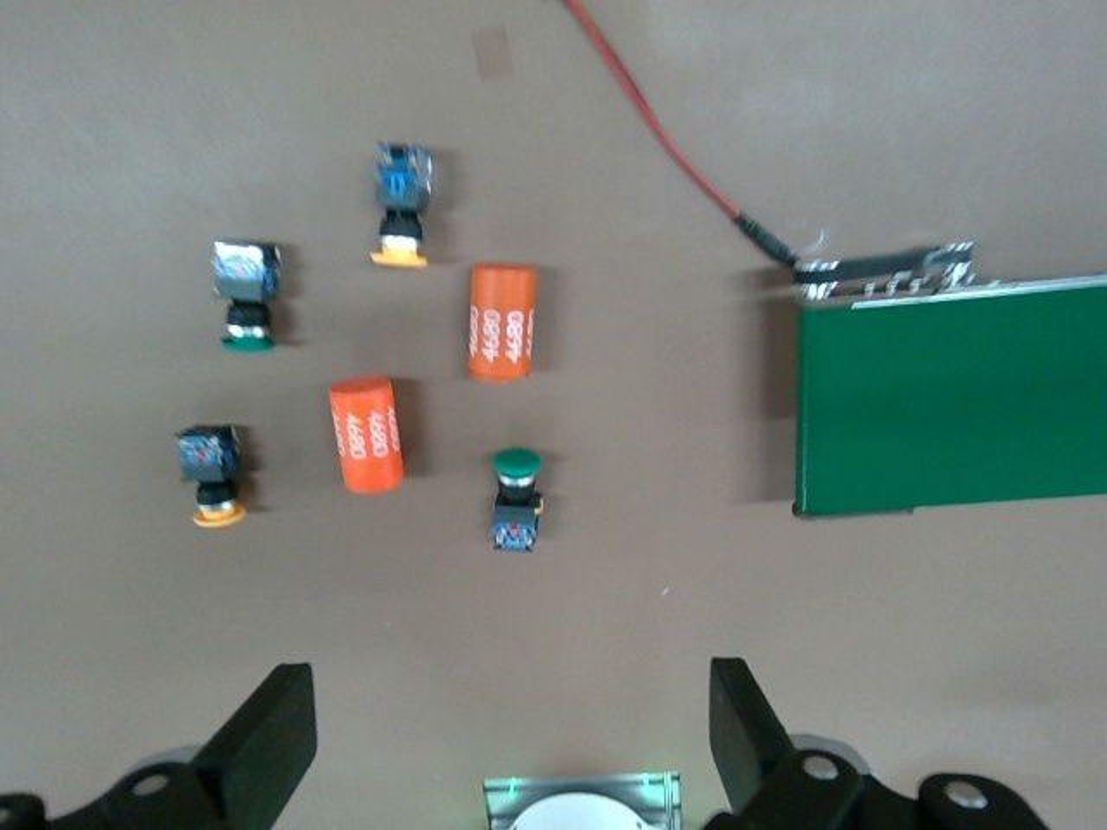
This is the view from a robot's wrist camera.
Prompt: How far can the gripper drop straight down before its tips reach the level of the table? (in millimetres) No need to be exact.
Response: 367

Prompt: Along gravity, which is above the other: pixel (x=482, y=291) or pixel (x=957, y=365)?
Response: pixel (x=957, y=365)

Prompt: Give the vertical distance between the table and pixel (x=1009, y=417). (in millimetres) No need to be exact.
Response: 71

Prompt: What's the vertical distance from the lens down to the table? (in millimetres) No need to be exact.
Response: 499

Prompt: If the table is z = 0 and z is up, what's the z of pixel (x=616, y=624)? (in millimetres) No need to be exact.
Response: 0

